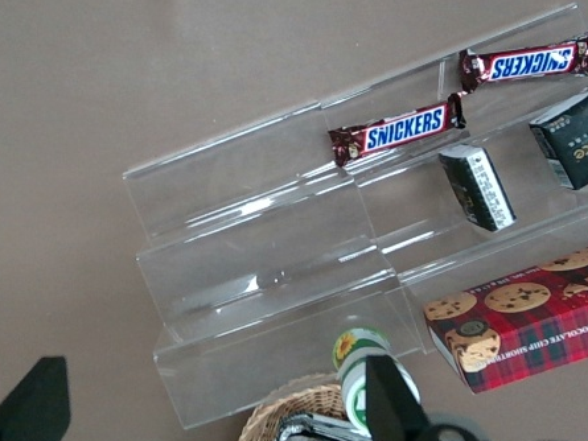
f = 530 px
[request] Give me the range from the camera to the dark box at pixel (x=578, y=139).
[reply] 48.6 centimeters
